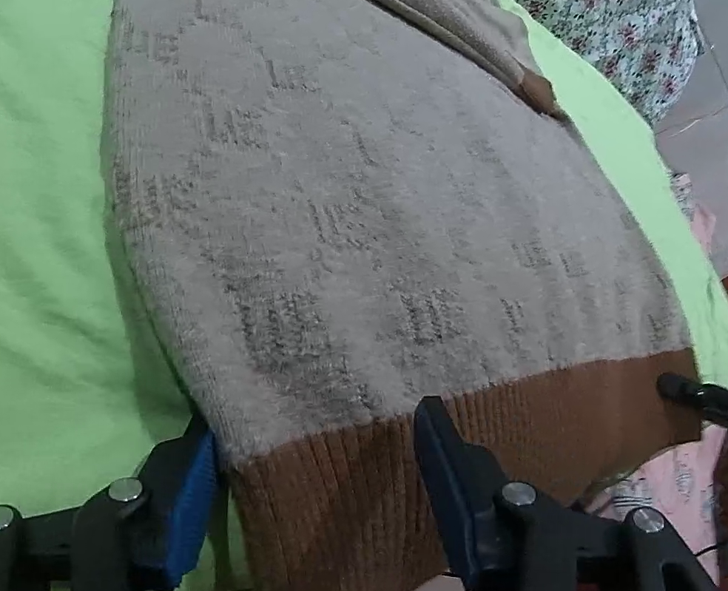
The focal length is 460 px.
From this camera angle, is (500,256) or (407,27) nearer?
(500,256)

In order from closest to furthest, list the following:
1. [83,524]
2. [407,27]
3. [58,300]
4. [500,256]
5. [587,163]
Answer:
[83,524], [58,300], [500,256], [407,27], [587,163]

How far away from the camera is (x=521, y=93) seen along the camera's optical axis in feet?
1.385

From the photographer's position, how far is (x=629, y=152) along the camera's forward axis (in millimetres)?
665

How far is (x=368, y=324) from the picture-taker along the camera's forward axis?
0.475 feet

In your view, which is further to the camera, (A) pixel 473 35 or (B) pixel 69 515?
(A) pixel 473 35

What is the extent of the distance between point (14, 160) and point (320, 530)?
133 mm

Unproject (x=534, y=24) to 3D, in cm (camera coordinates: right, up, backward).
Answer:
(31.1, 47.2, -66.2)

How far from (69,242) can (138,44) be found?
8.8 cm

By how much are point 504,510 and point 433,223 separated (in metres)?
0.139

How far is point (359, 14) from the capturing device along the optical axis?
27.0 cm

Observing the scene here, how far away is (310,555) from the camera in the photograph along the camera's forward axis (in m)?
0.106

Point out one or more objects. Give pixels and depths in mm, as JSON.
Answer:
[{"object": "beige sweater", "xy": [335, 176], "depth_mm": 168}]

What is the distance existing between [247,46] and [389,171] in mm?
84

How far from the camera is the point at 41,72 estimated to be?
10.9cm

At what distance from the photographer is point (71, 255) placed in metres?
0.100

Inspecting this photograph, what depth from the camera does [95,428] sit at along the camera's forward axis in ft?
0.296

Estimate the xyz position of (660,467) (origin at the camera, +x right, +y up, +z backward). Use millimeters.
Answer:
(806, -460, -977)
